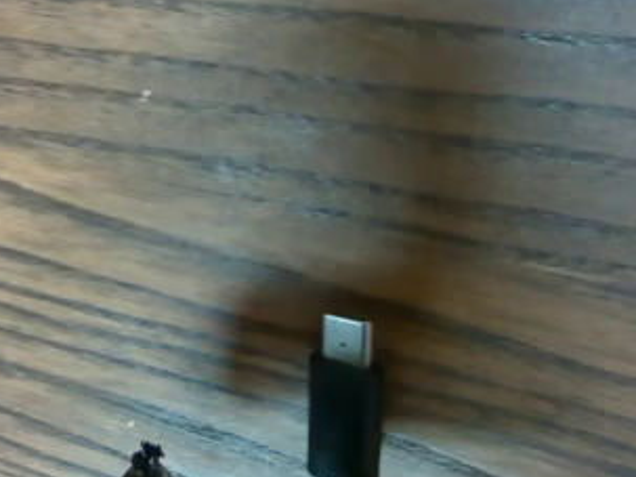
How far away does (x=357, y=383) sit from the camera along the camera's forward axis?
0.348 ft

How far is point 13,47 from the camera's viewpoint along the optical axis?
0.10 m

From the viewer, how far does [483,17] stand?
0.10 meters

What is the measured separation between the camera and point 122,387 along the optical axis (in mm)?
115

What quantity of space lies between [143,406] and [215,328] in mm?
20

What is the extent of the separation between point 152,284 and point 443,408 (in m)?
0.05

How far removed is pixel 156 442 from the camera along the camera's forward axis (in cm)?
11.6

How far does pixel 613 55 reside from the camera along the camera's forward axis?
0.10 metres

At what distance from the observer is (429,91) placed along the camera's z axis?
0.10 m

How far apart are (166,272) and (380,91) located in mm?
44

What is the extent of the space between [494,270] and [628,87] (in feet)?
0.10

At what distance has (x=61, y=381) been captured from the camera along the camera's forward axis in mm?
116

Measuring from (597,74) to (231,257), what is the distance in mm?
58

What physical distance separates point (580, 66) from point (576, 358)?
4.2 centimetres

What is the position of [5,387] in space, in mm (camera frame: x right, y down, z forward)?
(-57, 27, 118)

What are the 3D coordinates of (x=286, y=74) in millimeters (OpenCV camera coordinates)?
(-5, -24, 101)

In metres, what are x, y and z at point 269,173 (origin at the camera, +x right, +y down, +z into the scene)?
(-0.008, -0.010, 0.104)

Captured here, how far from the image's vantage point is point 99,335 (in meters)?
0.11
